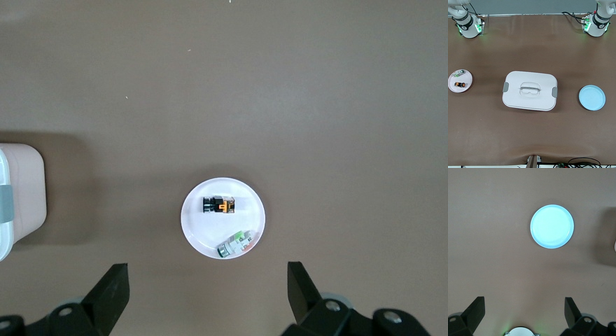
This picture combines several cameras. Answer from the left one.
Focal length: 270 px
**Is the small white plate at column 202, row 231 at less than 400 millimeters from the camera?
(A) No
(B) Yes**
(A) No

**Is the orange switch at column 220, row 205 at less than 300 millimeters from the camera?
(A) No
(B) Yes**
(A) No

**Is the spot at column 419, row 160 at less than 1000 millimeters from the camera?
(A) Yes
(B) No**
(A) Yes

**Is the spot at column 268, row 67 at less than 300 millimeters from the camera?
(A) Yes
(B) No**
(B) No

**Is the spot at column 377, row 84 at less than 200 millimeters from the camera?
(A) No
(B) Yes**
(A) No

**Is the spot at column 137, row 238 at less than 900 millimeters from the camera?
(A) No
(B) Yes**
(B) Yes

